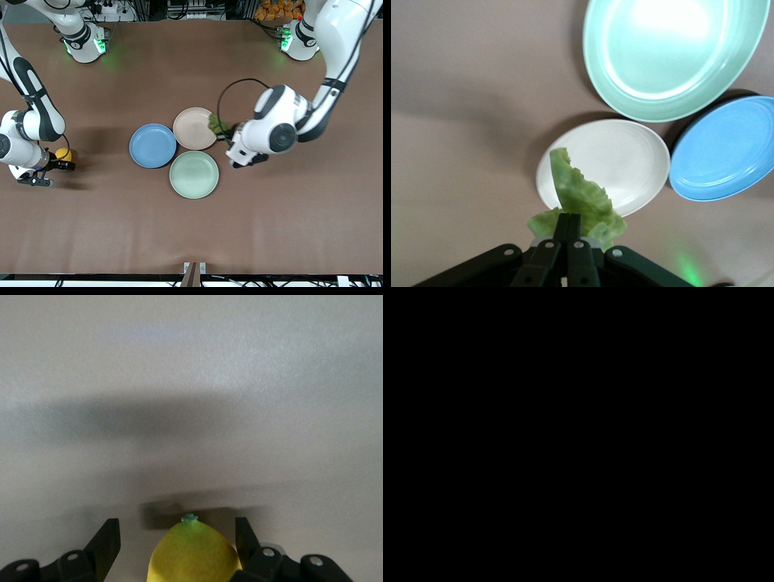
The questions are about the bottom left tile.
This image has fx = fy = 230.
Operator: How much left-right adjustment before the fingers are lined up with the lemon at (192, 552)? Round it. Say it as you would aloud.
Robot: right by one centimetre
Operator: Looking at this photo, what's the depth of the lemon at (192, 552)? Round it. Say it as you would aloud.
Robot: thirteen centimetres
